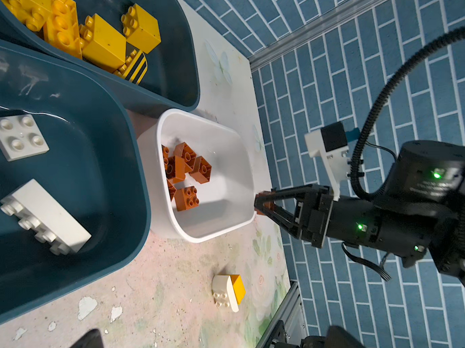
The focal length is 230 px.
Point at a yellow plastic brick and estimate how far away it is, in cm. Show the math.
Position in the image: (62, 26)
Edges: (43, 25), (78, 21)
Size in the image = √((78 − 43)² + (25 − 21)²) = 35 px
True size ≈ 3.6 cm
Distance from the camera = focal length × true size ÷ size in the image = 230 × 3.6 ÷ 35 = 23.7 cm
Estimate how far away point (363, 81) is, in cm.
63.3
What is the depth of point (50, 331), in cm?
20.6
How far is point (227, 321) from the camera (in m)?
0.435
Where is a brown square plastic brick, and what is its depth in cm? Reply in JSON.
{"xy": [187, 201], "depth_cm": 35.0}
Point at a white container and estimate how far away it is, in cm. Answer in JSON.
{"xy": [225, 210], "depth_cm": 46.2}
